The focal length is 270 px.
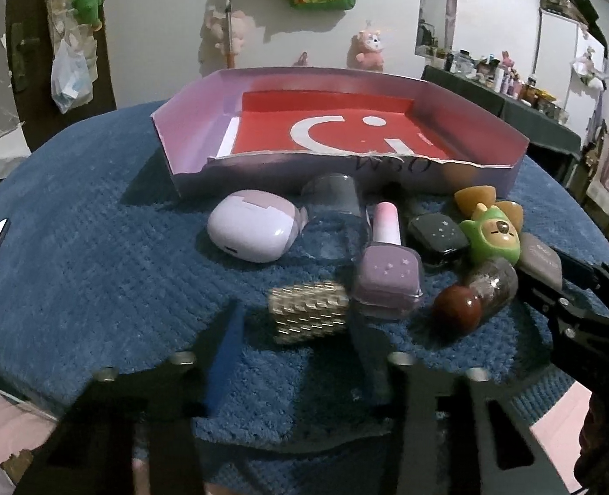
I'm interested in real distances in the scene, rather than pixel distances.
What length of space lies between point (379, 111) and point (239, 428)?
0.41 meters

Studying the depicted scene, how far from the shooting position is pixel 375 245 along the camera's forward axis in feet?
0.46

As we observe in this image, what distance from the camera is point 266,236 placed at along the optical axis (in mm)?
138

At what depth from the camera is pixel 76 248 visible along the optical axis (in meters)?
0.14

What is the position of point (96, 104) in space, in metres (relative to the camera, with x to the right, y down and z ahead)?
(-0.990, -0.680, 0.851)

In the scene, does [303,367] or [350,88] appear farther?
[350,88]

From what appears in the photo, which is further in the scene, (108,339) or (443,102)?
(443,102)

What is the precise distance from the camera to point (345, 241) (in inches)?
6.42

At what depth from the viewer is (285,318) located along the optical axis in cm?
10.8

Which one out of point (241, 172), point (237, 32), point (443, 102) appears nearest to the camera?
point (241, 172)

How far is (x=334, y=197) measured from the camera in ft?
0.45

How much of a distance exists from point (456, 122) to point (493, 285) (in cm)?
26.7

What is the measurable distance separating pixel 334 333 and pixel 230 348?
50 mm

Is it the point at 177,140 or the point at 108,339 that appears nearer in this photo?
the point at 108,339

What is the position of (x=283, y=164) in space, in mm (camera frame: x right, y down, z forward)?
(-13, -53, 163)

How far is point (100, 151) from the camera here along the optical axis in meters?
0.26

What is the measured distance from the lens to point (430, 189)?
19.9 centimetres

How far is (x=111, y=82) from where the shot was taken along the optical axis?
958 millimetres

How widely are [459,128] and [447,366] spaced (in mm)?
299

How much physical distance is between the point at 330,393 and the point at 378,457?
3.6 centimetres

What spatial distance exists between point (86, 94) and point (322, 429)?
118.3 centimetres

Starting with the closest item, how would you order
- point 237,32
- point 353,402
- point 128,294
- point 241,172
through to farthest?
point 353,402 → point 128,294 → point 241,172 → point 237,32

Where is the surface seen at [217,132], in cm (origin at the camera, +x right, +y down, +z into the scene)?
(-10.1, -13.4, 28.2)
